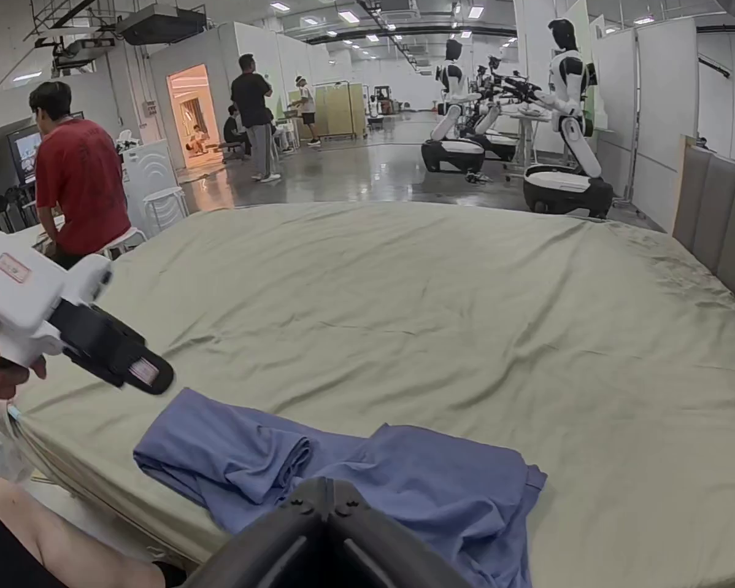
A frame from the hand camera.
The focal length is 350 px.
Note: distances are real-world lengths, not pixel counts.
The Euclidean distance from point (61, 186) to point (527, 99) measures 309 centimeters.
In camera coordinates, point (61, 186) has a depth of 105 centimeters.
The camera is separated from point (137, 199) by 237 centimeters.
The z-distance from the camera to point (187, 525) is 29 centimeters.
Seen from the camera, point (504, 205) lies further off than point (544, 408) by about 240 centimeters.
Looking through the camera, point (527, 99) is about 238 centimeters away.
